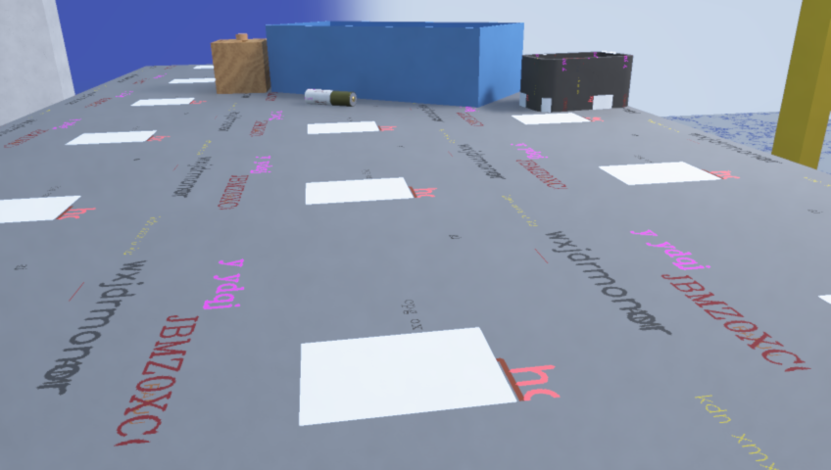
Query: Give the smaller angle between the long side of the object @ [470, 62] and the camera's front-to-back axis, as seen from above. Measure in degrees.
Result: 61°.
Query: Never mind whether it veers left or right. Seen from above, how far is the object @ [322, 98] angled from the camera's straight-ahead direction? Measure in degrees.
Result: 65°.
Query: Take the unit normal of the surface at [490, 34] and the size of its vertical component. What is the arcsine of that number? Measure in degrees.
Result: 0°.
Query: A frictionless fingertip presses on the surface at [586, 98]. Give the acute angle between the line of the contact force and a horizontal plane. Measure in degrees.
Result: 0°.
